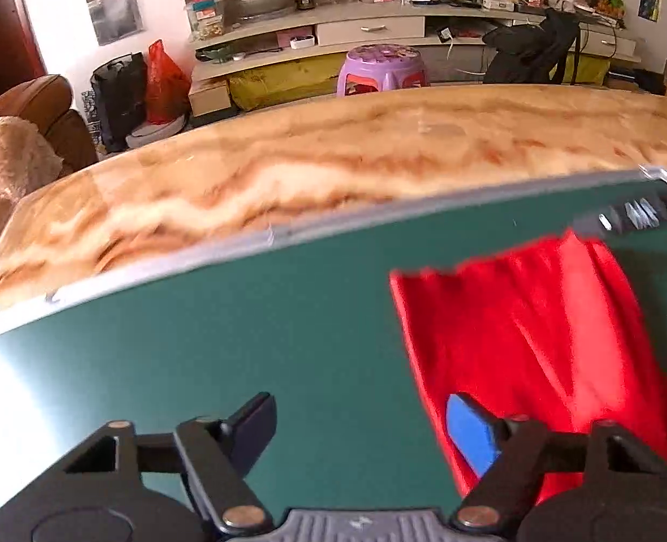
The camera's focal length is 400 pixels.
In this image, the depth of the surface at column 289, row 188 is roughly 38.9 centimetres.
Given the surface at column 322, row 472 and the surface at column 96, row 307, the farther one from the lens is the surface at column 96, row 307.
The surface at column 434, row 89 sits 54.1 centimetres from the camera.
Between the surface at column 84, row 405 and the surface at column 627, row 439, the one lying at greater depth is the surface at column 84, row 405.
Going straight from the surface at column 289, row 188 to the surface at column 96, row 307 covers 21.2 centimetres.
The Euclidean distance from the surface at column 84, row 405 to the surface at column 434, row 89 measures 57.6 centimetres.
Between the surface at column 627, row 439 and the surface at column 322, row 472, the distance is 16.3 centimetres.
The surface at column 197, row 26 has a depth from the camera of 140.7 centimetres.
